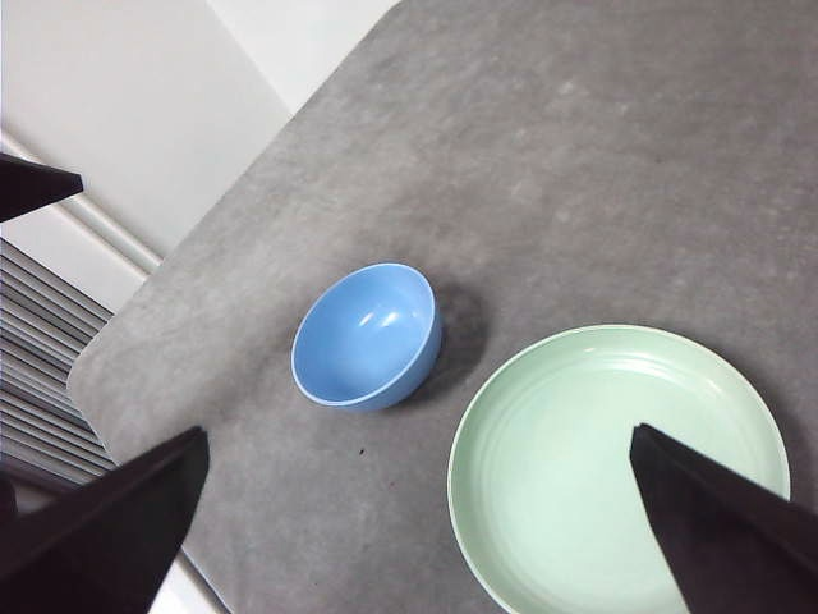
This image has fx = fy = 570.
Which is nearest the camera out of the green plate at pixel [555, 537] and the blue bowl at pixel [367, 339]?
the green plate
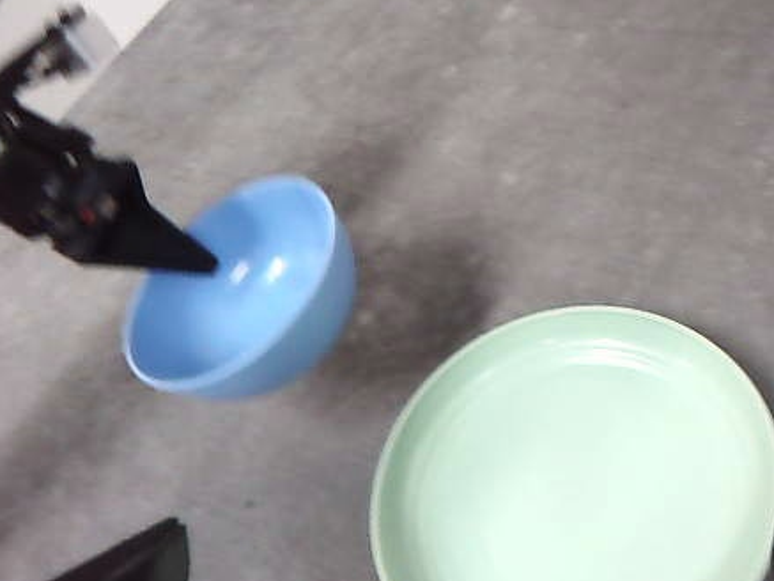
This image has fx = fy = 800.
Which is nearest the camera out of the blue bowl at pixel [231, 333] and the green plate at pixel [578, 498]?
the green plate
